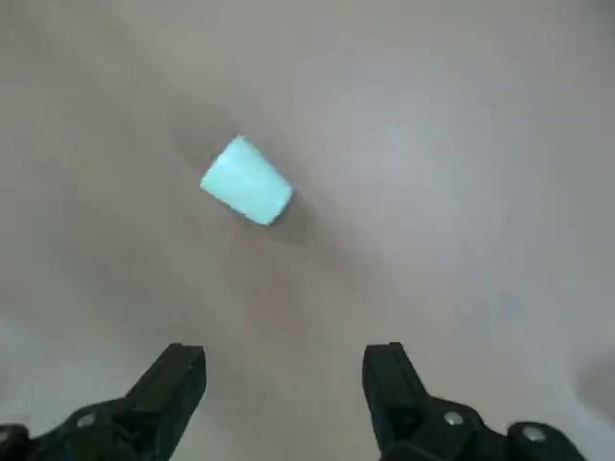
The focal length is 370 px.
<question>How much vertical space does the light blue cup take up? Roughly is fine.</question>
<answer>7 centimeters</answer>
